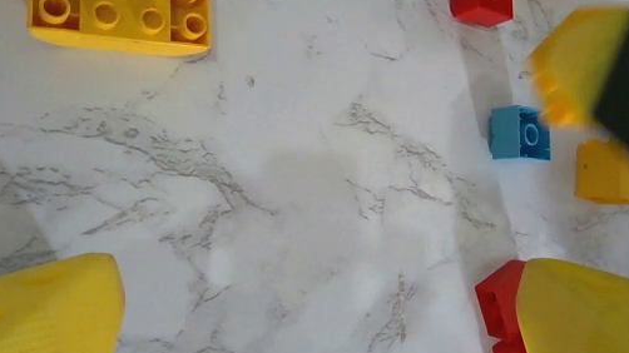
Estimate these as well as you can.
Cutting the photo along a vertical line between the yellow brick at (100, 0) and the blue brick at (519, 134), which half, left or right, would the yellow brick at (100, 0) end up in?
left
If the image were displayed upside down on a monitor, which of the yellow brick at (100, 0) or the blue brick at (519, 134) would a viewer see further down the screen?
the yellow brick
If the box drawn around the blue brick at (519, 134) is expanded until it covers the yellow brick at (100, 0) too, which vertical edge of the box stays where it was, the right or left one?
right
